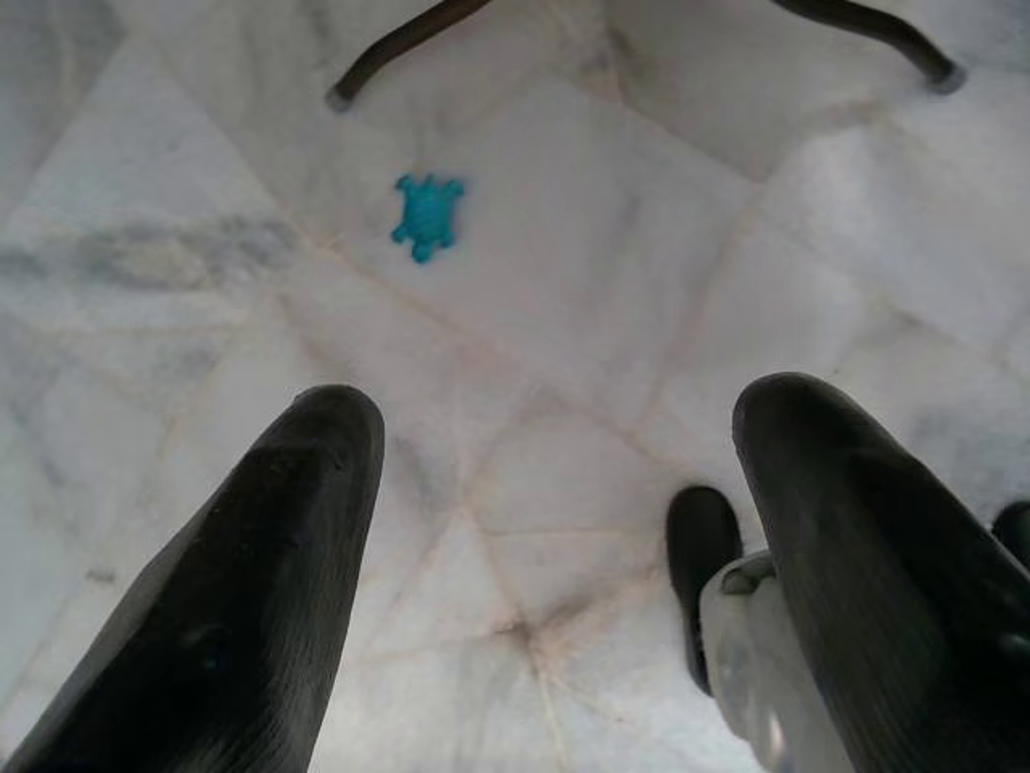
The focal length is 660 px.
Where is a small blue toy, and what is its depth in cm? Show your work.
Pixel: (427, 224)
Edges: (423, 263), (431, 177)
Apparent span = sqrt((431 - 423)**2 + (263 - 177)**2) = 86 px
Real span ~ 8.9 cm
Depth = focal length * real span / apparent span = 660 * 8.9 / 86 = 68.3 cm
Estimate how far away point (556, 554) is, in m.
0.641
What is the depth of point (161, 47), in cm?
76.5
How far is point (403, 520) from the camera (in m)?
0.662
